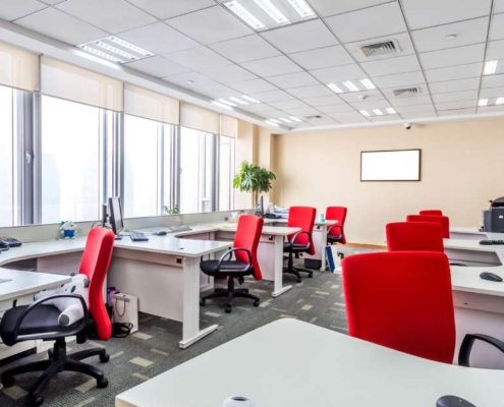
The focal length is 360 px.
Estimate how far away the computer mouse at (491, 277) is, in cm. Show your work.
Endpoints: (479, 274), (502, 279)
Actual size ≈ 13.5 cm
Size in pixels = sqrt((502 - 479)^2 + (279 - 274)^2) = 24 px
Depth = focal length * actual size / size in pixels = 360 * 13.5 / 24 = 202.5 cm
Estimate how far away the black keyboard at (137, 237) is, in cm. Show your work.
Endpoints: (130, 237), (147, 237)
Actual size ≈ 18.2 cm
Size in pixels = 147 - 130 = 17 px
Depth = focal length * actual size / size in pixels = 360 * 18.2 / 17 = 385.4 cm
